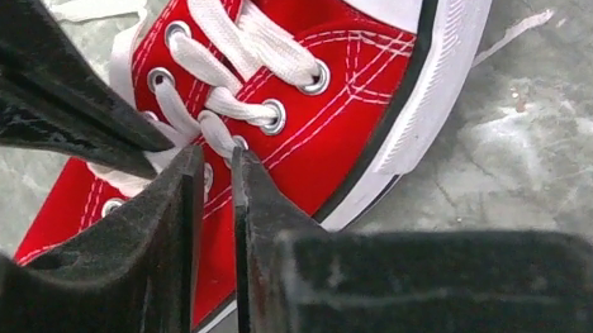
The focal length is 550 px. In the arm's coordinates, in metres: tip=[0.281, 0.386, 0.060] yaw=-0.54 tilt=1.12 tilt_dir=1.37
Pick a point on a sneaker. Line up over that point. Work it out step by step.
Sneaker: at (298, 62)
Where the gripper would land: (303, 163)
Error right in the image ≈ 0.023 m
Error up in the image ≈ 0.026 m
Image right, in the arm's axes = (cos(yaw), sin(yaw)) = (cos(-0.54), sin(-0.54)) = (0.858, -0.514)
Image up, in the arm's axes = (-sin(yaw), cos(yaw)) = (0.514, 0.858)
Move = error right * image right + error up * image up = 0.023 * (0.858, -0.514) + 0.026 * (0.514, 0.858) = (0.033, 0.010) m
Target = tip + move = (0.281, 0.386) + (0.033, 0.010) = (0.314, 0.396) m
Length of the move = sqrt(0.033^2 + 0.010^2) = 0.034 m
Lined up to begin with (within 0.02 m)? 0.034 >= 0.02, so no
